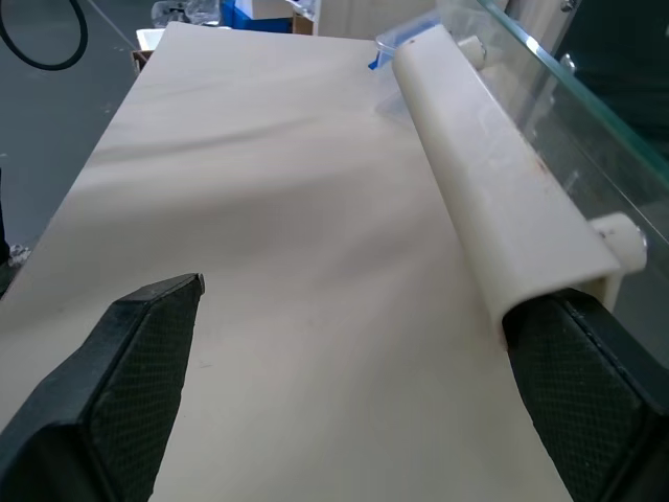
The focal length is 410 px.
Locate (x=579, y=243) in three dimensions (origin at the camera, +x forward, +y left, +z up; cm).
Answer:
(7.7, -4.7, 0.1)

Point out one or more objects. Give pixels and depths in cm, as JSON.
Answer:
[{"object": "white handle bar", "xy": [475, 225], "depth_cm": 9.1}]

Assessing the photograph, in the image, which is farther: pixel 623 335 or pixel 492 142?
pixel 492 142

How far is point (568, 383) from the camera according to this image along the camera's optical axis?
6.9 cm

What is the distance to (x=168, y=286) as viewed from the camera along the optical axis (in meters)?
0.084

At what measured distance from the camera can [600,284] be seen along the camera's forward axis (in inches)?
2.97

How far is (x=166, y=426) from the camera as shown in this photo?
77mm

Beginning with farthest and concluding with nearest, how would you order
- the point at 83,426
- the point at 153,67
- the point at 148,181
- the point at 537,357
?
the point at 153,67
the point at 148,181
the point at 537,357
the point at 83,426

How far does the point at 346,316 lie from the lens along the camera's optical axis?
0.211 m

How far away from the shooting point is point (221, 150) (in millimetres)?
321

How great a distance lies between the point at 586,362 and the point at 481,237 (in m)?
0.032

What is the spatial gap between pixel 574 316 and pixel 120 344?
7.5 centimetres

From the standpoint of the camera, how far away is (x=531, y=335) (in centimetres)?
7.9

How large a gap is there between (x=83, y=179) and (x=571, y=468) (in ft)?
1.023

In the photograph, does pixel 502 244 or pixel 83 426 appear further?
pixel 502 244

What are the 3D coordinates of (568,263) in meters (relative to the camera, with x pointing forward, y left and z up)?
(0.075, -0.044, -0.002)

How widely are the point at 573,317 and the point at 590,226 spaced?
0.021 metres

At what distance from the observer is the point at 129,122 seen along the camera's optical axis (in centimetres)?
33.9
